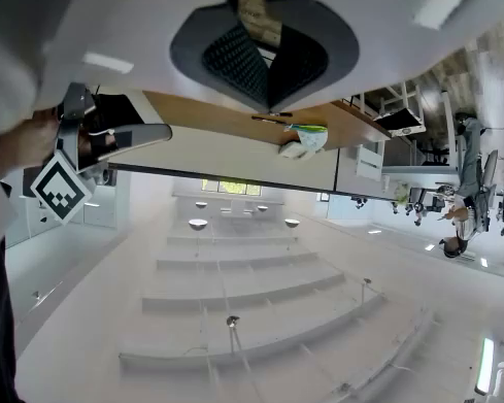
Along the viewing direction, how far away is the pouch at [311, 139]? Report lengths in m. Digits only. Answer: 0.66
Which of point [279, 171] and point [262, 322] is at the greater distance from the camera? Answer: point [262, 322]
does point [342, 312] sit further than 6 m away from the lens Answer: No
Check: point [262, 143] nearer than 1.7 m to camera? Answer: Yes
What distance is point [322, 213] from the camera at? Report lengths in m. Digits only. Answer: 5.42
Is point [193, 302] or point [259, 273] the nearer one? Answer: point [193, 302]
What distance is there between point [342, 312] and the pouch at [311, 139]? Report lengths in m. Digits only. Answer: 3.81
